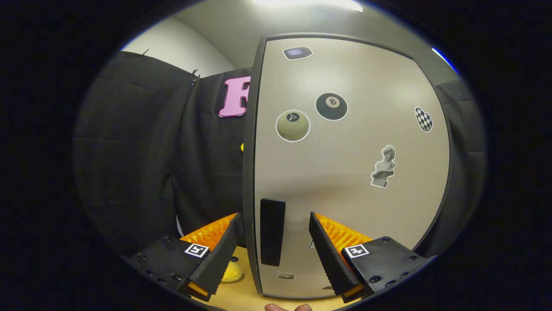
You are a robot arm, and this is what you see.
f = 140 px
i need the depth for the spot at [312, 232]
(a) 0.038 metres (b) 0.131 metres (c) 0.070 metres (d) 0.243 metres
b
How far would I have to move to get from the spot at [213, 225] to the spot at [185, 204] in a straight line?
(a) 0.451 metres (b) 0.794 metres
b
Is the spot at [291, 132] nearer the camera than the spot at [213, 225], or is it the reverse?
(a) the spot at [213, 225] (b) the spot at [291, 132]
a
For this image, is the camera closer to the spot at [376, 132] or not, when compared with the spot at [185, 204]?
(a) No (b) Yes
b
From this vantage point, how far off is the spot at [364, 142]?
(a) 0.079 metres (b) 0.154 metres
b
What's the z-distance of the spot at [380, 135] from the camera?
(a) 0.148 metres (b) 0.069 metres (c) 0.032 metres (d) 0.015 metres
a
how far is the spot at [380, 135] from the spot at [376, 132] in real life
0.007 metres
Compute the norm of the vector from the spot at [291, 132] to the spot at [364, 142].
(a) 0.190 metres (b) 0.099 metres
b
